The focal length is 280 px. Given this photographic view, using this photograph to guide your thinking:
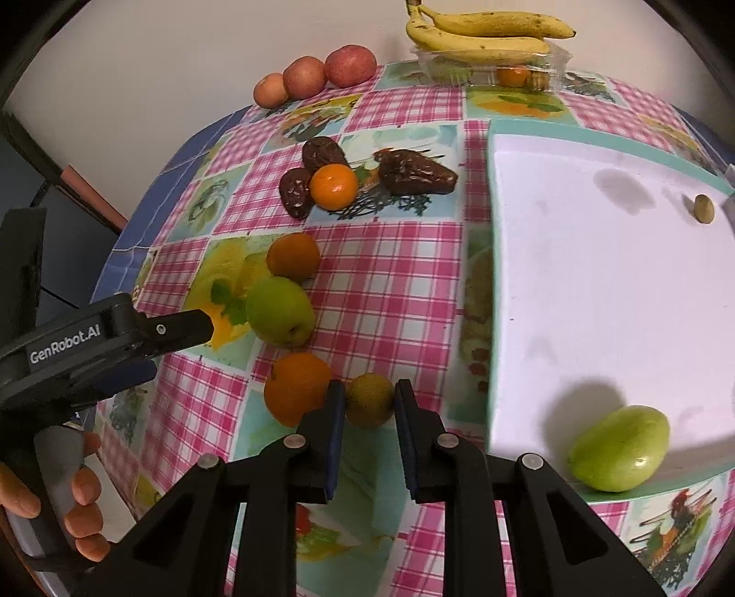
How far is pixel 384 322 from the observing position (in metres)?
0.161

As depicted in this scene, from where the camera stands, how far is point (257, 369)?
176 mm

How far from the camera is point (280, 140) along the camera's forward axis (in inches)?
11.50

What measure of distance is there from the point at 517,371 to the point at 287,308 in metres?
0.123

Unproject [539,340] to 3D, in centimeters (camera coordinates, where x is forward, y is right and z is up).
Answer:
(12.4, 8.8, -1.3)

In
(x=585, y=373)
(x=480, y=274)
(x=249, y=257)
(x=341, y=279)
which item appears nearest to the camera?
(x=585, y=373)

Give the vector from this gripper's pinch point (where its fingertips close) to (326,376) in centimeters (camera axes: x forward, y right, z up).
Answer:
(0.2, -2.0, 0.7)

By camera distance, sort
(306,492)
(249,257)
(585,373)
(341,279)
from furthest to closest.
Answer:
(249,257), (341,279), (585,373), (306,492)

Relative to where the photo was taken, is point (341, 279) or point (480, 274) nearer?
point (480, 274)

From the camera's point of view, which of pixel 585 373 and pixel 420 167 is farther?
pixel 420 167

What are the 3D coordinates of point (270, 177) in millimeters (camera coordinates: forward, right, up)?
(267, -104, 150)

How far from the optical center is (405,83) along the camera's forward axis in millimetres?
278

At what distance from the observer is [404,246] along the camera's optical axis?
17.6 cm

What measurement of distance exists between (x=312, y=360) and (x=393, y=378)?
44 mm

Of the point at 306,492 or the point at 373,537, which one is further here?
the point at 373,537

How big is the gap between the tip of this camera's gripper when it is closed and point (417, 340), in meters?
0.041

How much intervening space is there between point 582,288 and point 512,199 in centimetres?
7.5

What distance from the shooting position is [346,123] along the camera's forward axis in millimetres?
257

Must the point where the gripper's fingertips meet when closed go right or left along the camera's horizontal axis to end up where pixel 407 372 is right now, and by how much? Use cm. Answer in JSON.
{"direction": "right", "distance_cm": 2.1}

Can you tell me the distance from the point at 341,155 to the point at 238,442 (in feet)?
0.765

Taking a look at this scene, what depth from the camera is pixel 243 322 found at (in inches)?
7.76

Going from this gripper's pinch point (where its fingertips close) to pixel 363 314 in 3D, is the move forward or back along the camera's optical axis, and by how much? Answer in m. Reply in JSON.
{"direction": "forward", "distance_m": 0.038}

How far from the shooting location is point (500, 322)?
0.111 meters

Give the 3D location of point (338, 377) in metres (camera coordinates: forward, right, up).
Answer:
(0.157, -0.016, -0.035)

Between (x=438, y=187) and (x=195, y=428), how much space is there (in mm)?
249

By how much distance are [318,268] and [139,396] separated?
0.772 ft

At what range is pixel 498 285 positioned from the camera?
117mm
